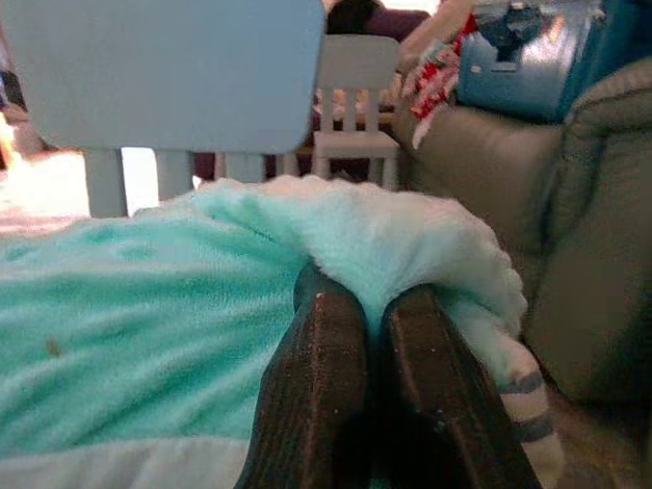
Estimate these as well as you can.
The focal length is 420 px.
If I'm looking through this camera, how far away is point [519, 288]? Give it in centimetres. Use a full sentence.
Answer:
Looking through the camera, point [519, 288] is about 11.4 cm away.
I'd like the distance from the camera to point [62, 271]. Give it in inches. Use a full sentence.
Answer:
Relative to the camera, point [62, 271] sits at a depth of 4.5 in.
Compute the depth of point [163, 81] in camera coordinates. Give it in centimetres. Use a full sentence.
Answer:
The z-distance from the camera to point [163, 81] is 48.8 cm.
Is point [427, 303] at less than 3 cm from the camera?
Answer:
No.
